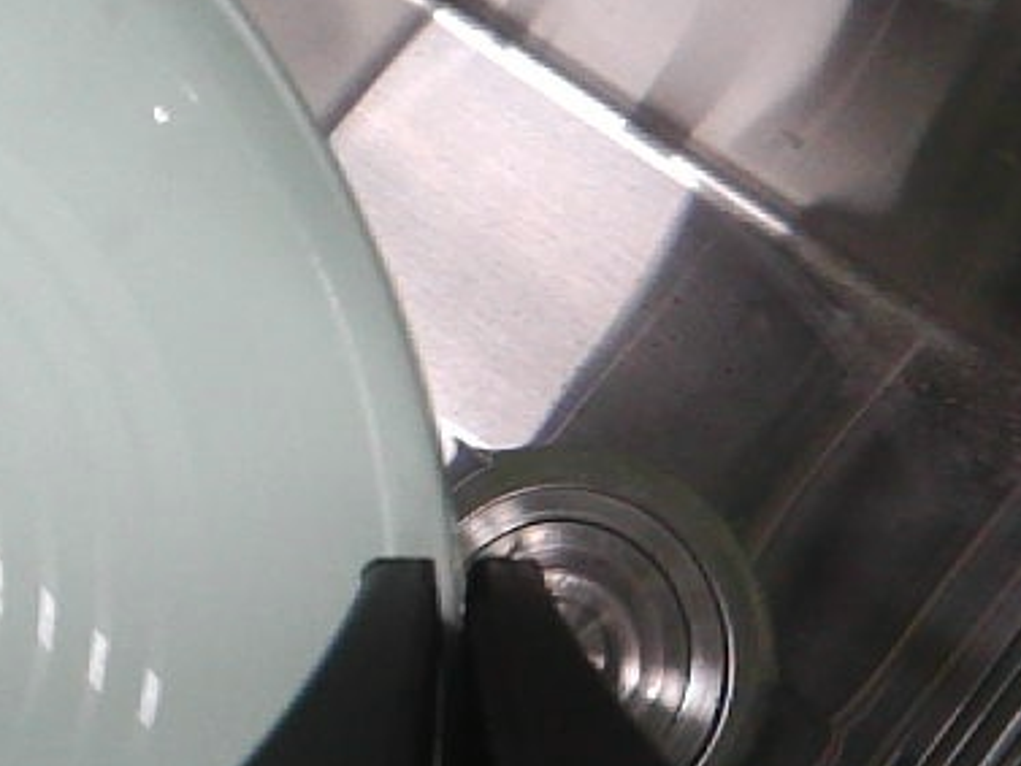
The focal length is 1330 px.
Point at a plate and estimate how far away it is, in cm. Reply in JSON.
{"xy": [14, 434], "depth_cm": 15.0}
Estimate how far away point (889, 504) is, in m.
0.432
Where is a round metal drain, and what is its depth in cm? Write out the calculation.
Position in the image: (648, 575)
Edges: (512, 452), (763, 710)
Size in the image = sqrt((763 - 512)**2 + (710 - 452)**2) = 360 px
Real size ~ 11.7 cm
Depth = focal length * real size / size in the image = 1330 * 11.7 / 360 = 43.2 cm
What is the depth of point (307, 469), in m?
0.139
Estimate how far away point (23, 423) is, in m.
0.149
